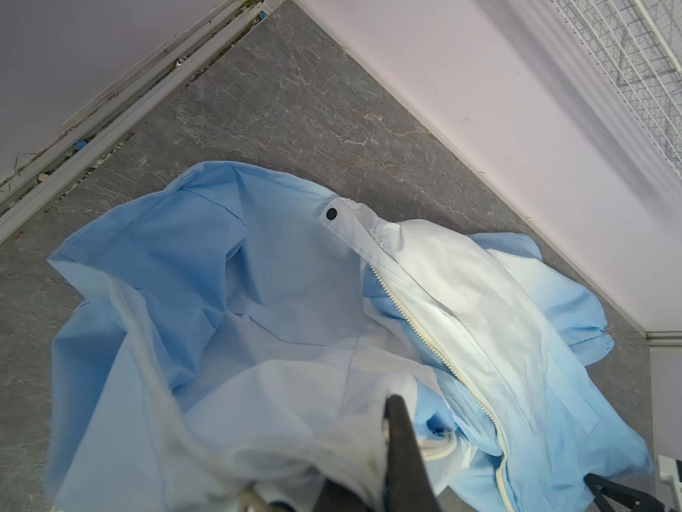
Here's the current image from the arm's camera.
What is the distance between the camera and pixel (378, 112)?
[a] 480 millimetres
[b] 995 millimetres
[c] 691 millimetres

[a]

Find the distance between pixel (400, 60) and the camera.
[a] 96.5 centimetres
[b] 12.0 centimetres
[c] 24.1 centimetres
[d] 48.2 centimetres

[d]

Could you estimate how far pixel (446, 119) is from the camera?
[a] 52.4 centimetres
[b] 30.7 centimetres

[a]

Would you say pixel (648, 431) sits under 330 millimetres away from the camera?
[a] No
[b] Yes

[a]

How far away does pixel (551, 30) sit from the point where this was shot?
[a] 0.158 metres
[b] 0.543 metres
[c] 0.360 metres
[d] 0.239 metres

[c]

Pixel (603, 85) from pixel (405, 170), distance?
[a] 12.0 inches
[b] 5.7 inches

[a]

